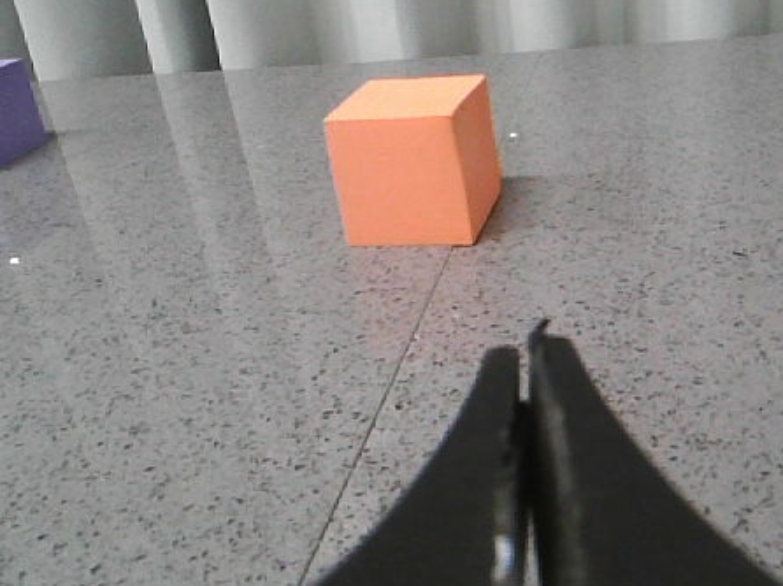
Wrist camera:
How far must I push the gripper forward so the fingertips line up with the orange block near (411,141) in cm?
25.8 centimetres
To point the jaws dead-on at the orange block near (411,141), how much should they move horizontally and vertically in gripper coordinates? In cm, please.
left 4.9 centimetres / down 4.9 centimetres
